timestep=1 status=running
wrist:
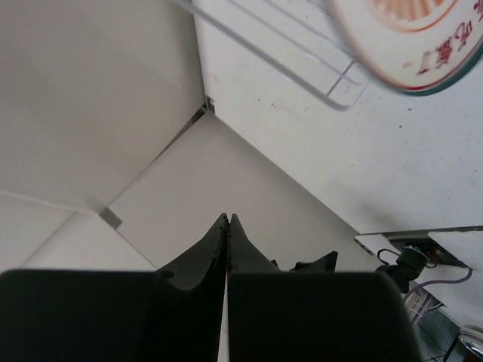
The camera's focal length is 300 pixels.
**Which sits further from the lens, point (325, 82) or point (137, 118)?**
Point (137, 118) is further.

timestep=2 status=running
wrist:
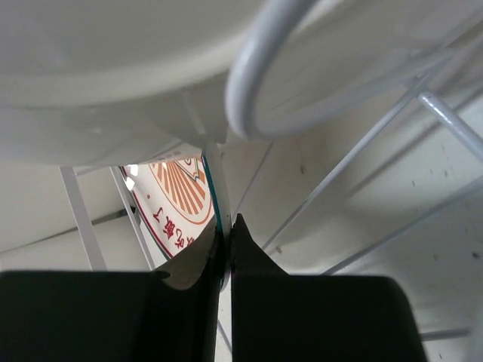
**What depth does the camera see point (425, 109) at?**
Estimated at 96 mm.

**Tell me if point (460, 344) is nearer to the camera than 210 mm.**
Yes

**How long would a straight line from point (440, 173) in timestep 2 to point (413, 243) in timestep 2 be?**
Around 32 mm.

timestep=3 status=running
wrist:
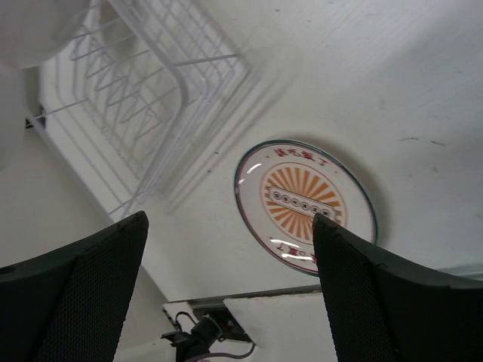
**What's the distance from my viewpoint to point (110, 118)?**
I'd say 609 mm.

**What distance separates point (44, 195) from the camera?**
Depth: 923 mm.

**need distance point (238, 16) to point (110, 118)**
Estimated: 397 mm.

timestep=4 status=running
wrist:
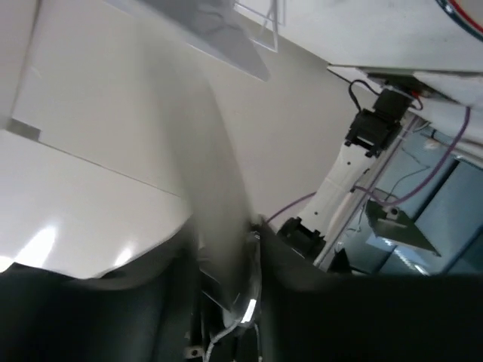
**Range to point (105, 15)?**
It's 760 mm away.

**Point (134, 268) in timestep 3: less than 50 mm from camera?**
No

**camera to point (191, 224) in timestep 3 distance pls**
I'd estimate 603 mm.

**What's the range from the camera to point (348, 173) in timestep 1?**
Point (348, 173) in timestep 1 sits about 716 mm away.

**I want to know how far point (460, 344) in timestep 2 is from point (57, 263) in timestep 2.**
Around 930 mm.

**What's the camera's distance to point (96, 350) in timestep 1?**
The camera is 29 mm from point (96, 350) in timestep 1.

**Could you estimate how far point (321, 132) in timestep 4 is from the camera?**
944 mm.

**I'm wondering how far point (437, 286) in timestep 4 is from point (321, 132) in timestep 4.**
I'd say 958 mm.

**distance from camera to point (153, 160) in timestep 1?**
The camera is 1078 mm from point (153, 160) in timestep 1.

